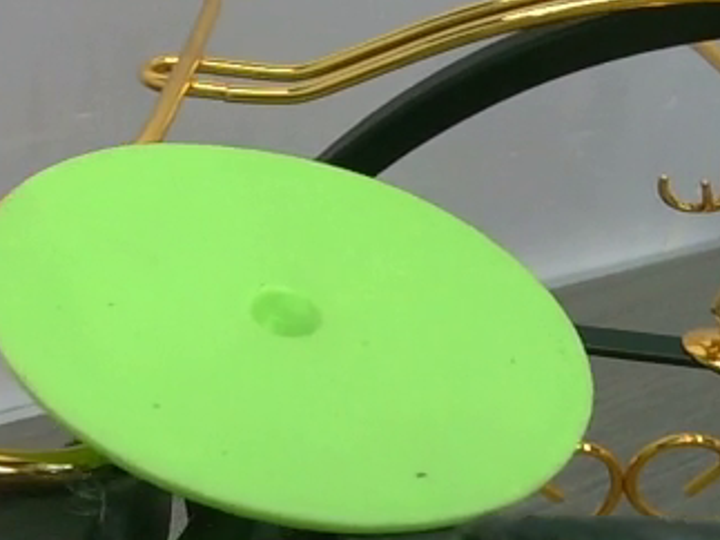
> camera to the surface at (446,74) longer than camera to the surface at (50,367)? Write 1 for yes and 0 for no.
1
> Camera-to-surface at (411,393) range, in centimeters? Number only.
10.2
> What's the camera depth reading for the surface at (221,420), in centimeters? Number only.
9.0
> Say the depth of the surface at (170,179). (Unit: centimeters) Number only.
12.6
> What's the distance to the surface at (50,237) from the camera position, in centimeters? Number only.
10.7
